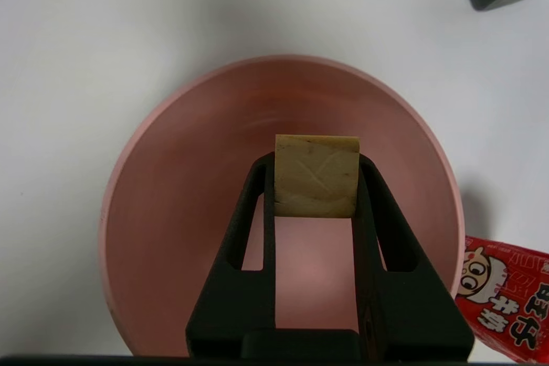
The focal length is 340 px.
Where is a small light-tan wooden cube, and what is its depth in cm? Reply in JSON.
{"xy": [316, 177], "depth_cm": 11.1}
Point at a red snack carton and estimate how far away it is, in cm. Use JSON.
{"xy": [528, 303], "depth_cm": 14.9}
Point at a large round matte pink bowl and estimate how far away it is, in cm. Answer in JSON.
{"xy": [177, 198], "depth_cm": 18.0}
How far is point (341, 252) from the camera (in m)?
0.21
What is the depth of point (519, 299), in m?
0.15
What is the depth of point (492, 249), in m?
0.18
